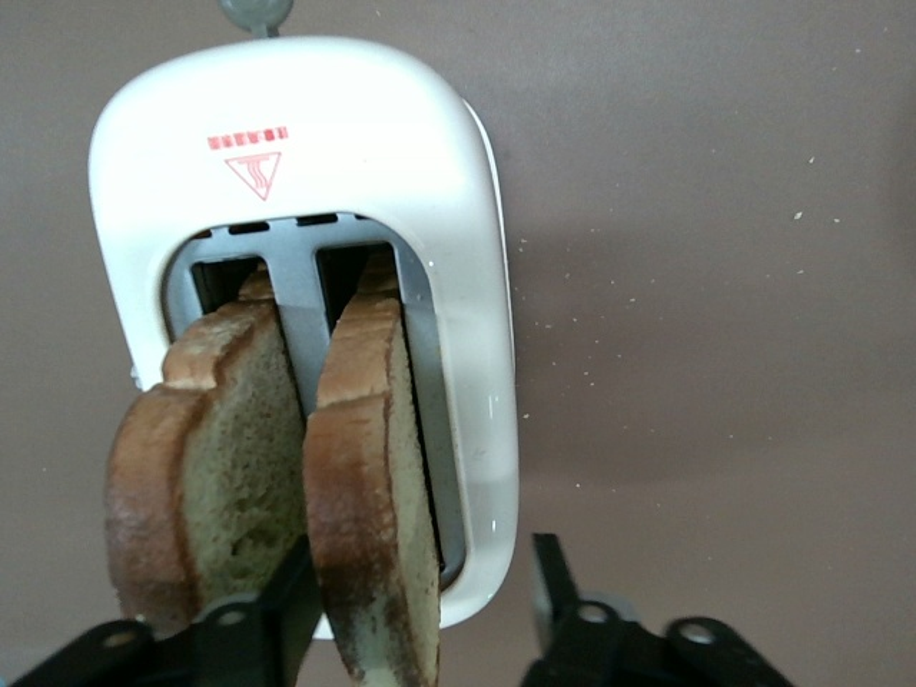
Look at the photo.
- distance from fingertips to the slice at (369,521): 2 inches.
